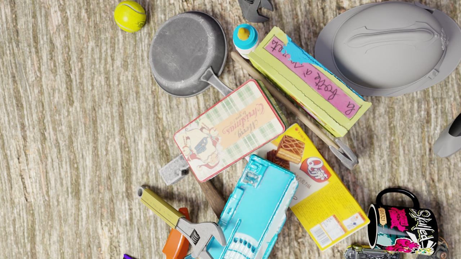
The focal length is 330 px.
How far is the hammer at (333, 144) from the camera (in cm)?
64.6
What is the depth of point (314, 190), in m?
0.62
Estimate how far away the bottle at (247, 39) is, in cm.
62.5
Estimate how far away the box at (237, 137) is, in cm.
62.0
